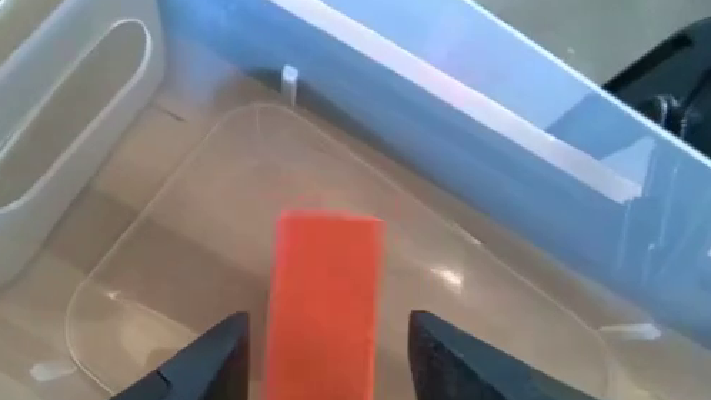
**Give the sideways, vertical and forward/back distances from the fingertips to the red block @ x=321, y=337. Measure in centimeters. Answer in JSON. Use signs: + is right and down and forward.**
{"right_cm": -0.3, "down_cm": 0.1, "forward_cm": -0.2}

